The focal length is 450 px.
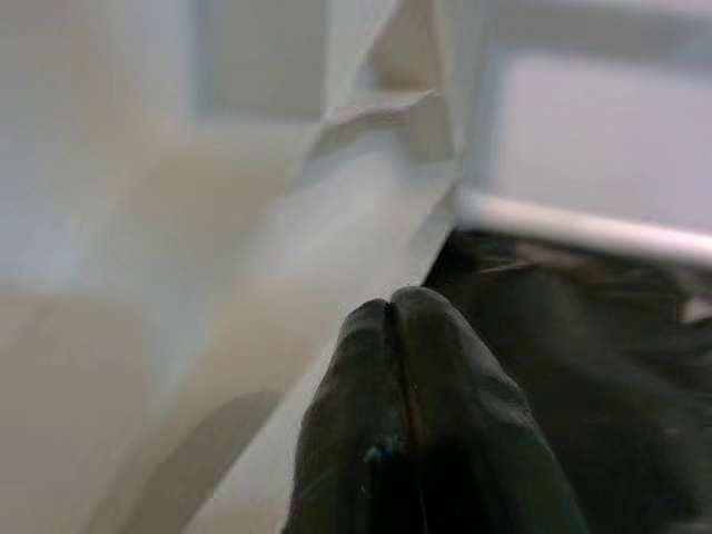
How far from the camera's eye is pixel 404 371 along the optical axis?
0.217 ft

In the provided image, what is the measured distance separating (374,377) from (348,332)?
0.015 meters

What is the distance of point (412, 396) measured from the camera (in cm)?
6.5

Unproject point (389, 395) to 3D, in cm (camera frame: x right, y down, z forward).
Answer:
(0.5, 1.9, 6.3)

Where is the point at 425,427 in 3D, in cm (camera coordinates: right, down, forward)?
(1.0, 2.3, 6.3)

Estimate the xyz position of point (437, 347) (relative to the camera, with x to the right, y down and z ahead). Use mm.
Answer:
(12, 13, 69)

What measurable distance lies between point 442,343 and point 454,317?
1.1cm

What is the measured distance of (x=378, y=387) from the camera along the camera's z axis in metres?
0.063

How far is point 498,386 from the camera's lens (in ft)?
0.225

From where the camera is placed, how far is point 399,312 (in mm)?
76

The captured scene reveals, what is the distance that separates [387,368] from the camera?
0.215 feet

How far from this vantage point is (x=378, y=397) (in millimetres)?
62

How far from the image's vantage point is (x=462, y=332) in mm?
74

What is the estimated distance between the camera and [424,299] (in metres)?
0.070
